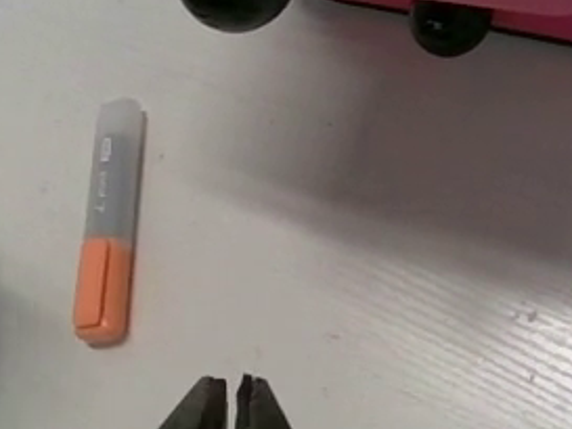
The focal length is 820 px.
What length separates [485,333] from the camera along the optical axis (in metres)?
0.297

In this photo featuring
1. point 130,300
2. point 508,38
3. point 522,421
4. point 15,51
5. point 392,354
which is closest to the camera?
point 522,421

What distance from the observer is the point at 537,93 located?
1.065 ft

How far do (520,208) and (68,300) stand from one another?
0.209 metres

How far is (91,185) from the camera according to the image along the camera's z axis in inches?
15.26

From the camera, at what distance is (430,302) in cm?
31.0

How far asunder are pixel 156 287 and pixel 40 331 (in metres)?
0.066

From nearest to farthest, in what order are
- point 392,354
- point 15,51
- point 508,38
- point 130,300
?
point 392,354 < point 508,38 < point 130,300 < point 15,51

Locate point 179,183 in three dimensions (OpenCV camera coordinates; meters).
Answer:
(-0.050, -0.014, 0.383)

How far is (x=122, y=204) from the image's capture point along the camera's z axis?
0.380 meters

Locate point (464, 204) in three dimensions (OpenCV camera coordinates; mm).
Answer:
(68, -3, 320)

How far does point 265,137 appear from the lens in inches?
14.63

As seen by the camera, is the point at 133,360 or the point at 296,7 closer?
the point at 133,360

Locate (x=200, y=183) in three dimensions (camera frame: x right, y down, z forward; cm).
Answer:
(-3.9, -1.4, 37.8)

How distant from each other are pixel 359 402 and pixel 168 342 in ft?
0.304

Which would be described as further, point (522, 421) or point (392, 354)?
point (392, 354)

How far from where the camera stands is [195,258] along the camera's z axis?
1.191 ft

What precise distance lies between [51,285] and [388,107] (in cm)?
18.0

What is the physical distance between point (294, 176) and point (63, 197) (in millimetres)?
126

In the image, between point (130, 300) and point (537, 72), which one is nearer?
point (537, 72)

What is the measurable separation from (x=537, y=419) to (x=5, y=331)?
0.829 ft

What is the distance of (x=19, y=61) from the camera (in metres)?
0.462

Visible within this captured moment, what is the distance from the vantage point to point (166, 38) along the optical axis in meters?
0.421
